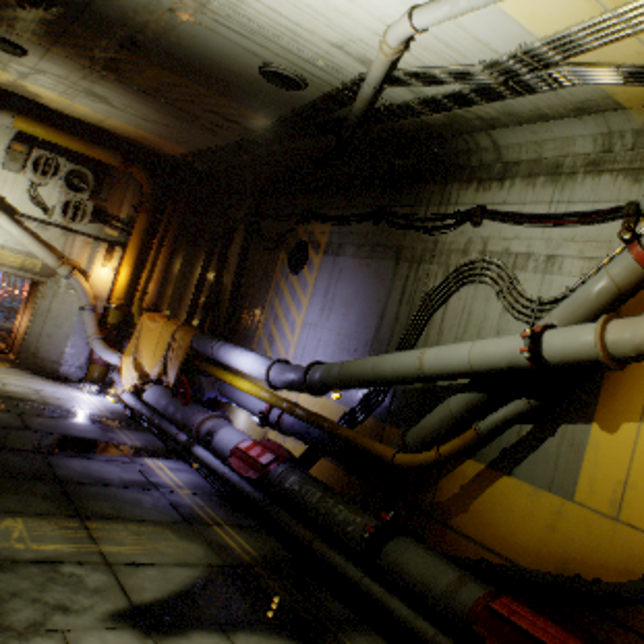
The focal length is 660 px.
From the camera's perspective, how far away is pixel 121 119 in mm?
18080

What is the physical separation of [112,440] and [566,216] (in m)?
9.93

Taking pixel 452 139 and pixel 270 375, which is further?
pixel 270 375

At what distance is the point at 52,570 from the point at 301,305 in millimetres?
8621

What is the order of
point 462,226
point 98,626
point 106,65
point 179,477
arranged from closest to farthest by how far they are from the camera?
point 98,626 < point 462,226 < point 179,477 < point 106,65

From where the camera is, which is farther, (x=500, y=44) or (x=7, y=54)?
(x=7, y=54)

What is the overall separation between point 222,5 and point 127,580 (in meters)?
7.42

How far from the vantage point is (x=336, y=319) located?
13.9 metres

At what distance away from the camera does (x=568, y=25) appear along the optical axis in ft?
22.6

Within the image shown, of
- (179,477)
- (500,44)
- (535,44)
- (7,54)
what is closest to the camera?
(535,44)

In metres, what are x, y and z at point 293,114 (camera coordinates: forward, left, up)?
(12.67, 0.48, 3.95)

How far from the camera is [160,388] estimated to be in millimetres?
18069

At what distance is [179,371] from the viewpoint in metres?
16.9

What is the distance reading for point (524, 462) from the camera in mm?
8879

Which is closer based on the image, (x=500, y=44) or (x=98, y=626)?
(x=98, y=626)

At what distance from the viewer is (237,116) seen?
14.5 meters

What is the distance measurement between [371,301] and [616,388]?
5.85 meters

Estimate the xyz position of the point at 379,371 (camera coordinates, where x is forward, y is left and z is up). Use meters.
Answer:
(10.16, -0.94, -0.75)

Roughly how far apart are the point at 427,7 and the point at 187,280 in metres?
15.8

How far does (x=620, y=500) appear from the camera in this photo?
7.55 metres

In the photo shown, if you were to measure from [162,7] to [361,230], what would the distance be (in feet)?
18.7

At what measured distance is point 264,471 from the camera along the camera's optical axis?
12220mm

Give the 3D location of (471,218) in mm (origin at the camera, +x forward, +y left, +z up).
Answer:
(10992, -2581, 1773)
